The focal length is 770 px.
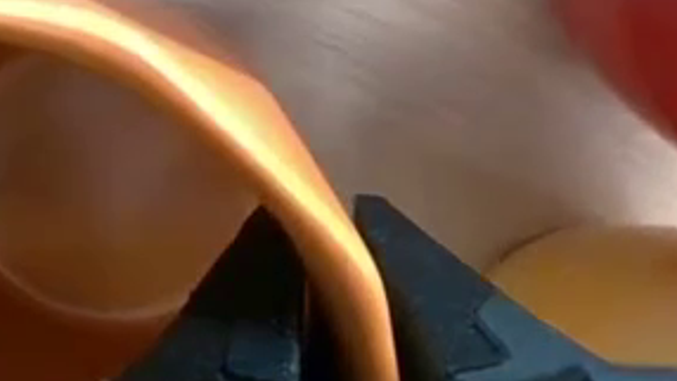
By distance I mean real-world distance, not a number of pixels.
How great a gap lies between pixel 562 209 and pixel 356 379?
0.13m

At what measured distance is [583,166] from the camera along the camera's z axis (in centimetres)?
18.3

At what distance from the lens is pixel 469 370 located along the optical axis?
6.5cm

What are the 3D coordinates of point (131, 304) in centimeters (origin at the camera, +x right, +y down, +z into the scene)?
(-4.4, 2.4, 16.2)

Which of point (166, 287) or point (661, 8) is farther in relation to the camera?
point (166, 287)

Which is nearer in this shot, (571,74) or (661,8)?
(661,8)

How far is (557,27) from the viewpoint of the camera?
172mm

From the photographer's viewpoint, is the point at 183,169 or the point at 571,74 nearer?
the point at 183,169

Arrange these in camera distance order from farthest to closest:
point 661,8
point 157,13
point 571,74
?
point 571,74
point 157,13
point 661,8

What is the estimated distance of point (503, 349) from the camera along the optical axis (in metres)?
0.07

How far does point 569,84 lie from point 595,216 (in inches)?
1.27

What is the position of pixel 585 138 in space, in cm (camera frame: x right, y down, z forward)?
(5.5, -1.2, 18.1)

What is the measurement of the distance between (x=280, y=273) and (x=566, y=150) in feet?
0.38

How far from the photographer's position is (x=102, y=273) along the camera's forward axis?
0.521 ft

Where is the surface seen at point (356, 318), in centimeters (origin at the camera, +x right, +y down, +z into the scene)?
(0.1, 1.1, 6.7)

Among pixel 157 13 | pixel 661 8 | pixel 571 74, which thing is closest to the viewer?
pixel 661 8

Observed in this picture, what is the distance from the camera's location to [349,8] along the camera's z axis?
0.526 feet

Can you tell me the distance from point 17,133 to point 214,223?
0.04 m

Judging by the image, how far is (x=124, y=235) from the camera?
0.16m

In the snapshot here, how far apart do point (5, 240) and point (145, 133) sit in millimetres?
36

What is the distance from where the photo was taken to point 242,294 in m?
0.08

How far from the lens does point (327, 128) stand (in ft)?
0.55

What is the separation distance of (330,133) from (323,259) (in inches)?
4.04
